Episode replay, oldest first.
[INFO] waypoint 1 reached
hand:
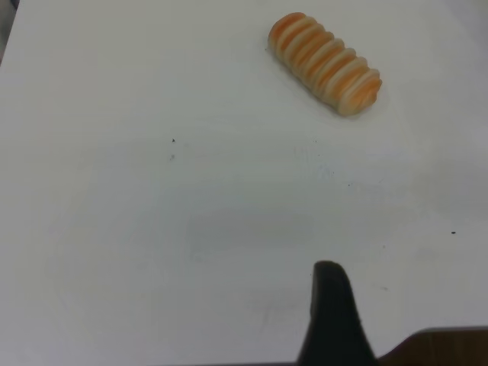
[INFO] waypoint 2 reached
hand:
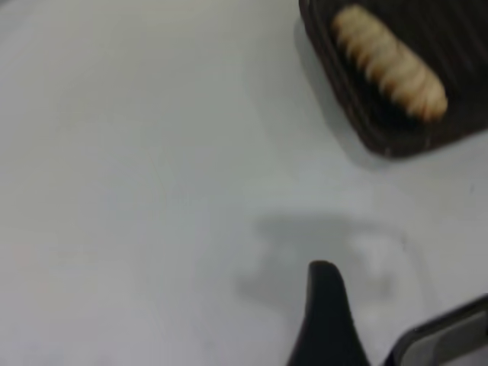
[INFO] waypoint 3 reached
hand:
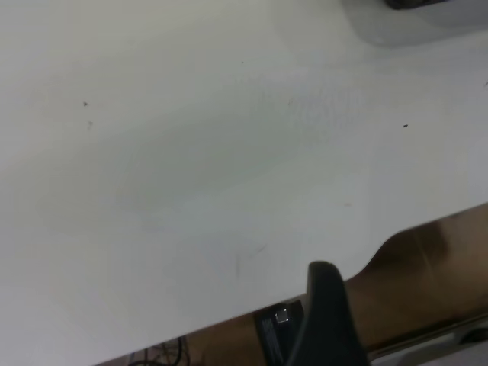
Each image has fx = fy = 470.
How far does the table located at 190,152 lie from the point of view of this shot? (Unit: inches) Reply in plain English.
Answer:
Seen from the camera, the table located at 190,152 lies at a depth of 16.9 in.
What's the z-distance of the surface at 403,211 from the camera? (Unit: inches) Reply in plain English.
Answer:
The distance from the camera to the surface at 403,211 is 16.0 in.
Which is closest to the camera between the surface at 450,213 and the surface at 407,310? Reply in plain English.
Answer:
Of the surface at 450,213 and the surface at 407,310, the lower depth value goes to the surface at 450,213.
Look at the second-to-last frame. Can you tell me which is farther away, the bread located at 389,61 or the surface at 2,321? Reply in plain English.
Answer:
Ranking the bread located at 389,61 and the surface at 2,321 by depth, the farther comes out as the surface at 2,321.
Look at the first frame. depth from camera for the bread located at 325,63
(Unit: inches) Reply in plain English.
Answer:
The distance between the lens and the bread located at 325,63 is 19.7 in.
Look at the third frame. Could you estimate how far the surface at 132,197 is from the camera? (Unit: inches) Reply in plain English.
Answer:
The scene depth at the surface at 132,197 is 16.5 in.
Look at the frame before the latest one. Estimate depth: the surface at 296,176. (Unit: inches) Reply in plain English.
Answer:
The distance from the camera to the surface at 296,176 is 20.5 in.
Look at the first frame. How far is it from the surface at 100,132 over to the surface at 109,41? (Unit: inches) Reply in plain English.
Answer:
In the real scene, the surface at 100,132 and the surface at 109,41 are separated by 5.1 in, point to point.
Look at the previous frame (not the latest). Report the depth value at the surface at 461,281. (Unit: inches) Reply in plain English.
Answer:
The image puts the surface at 461,281 at a depth of 19.2 in.
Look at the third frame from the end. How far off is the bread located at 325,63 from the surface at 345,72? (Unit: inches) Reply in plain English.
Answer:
Between the surface at 345,72 and the bread located at 325,63, the distance is 0.9 in.
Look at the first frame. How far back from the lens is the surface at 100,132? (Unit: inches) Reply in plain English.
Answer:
From the lens, the surface at 100,132 is about 20.0 in away.
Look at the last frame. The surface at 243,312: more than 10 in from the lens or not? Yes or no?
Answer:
Yes.
